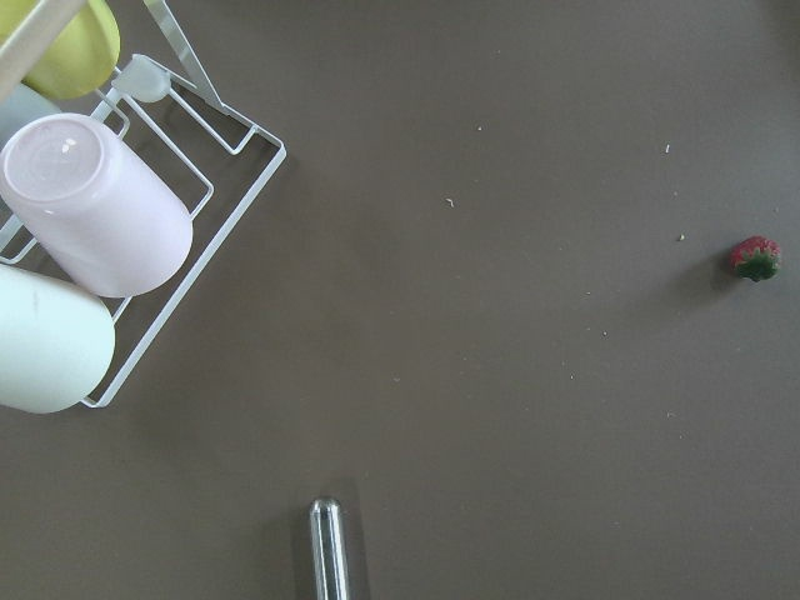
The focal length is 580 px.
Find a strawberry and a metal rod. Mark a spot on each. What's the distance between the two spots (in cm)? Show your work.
Strawberry: at (756, 255), depth ≈ 41.2 cm
Metal rod: at (326, 511), depth ≈ 38.4 cm
Gap in the image plane ≈ 34.7 cm
Depth gap = 41.2 - 38.4 = 2.8 cm
Distance = √(gap in the image plane² + depth gap²) = √(34.7² + 2.8²) = 34.8 cm
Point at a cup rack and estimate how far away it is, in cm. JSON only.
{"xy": [193, 86], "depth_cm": 43.1}
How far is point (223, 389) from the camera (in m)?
0.408
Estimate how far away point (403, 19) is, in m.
0.457
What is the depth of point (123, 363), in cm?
40.7
